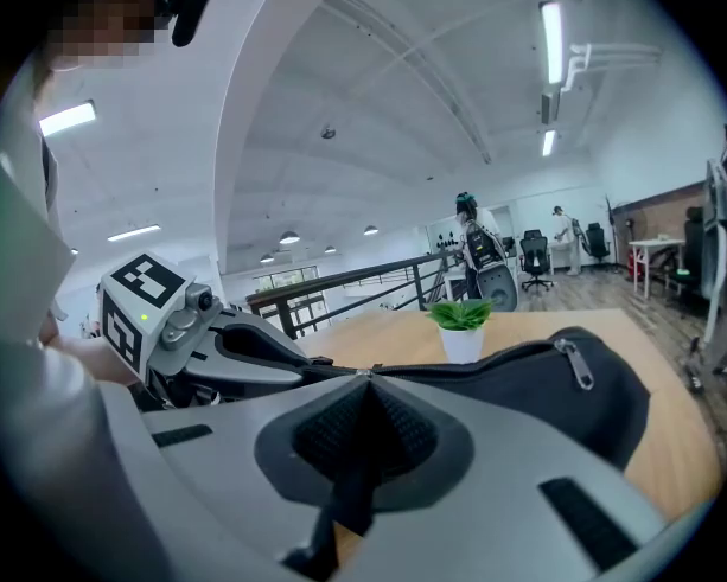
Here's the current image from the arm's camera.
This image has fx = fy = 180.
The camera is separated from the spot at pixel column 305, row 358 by 16 centimetres.
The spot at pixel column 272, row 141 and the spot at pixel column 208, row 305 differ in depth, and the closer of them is the spot at pixel column 208, row 305.
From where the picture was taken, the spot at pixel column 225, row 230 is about 243 centimetres away.
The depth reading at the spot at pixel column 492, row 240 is 132 centimetres.
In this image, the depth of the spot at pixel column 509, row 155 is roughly 328 centimetres.
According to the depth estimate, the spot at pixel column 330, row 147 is 307 centimetres from the camera.
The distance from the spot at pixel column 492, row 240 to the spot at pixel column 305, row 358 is 172 centimetres.
